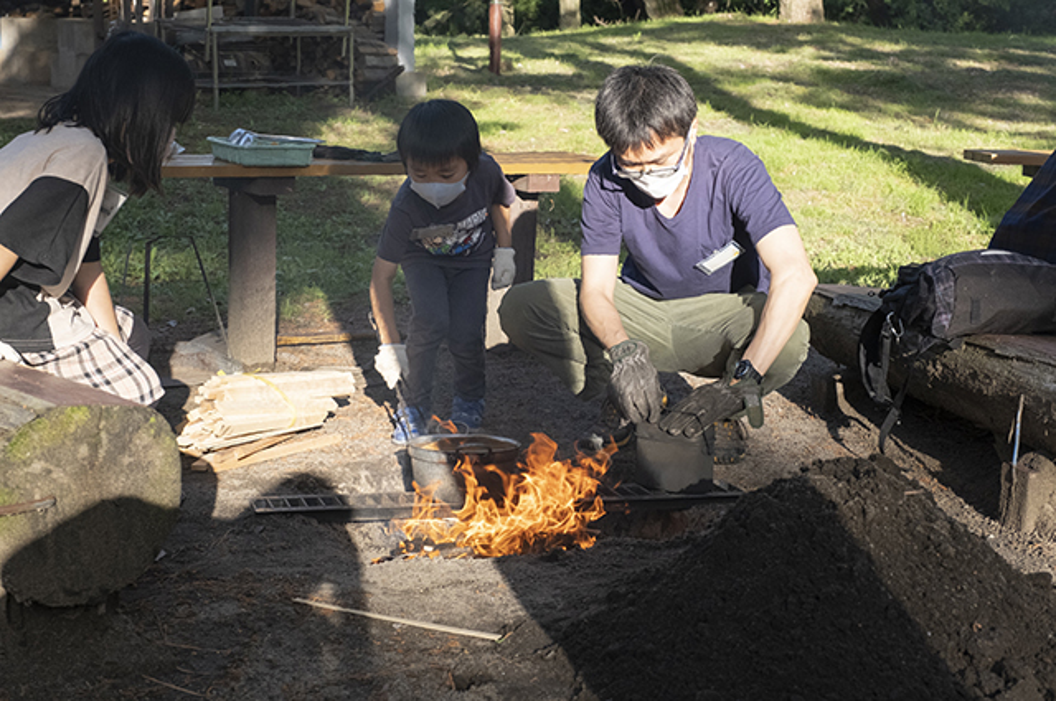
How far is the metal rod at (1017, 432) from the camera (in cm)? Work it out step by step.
Edge pixels: (1022, 394), (1012, 471)
True span: about 28.4 cm
Apparent span = sqrt((1022 - 1012)^2 + (471 - 394)^2) = 78 px
Focal length: about 990 px
Distance from the camera = focal length * true span / apparent span = 990 * 28.4 / 78 = 360.5 cm
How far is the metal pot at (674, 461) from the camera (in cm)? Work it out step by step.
Edge pixels: (636, 457), (713, 457)
True span: about 27.9 cm
Apparent span = 713 - 636 = 77 px
Distance from the camera = focal length * true span / apparent span = 990 * 27.9 / 77 = 358.7 cm
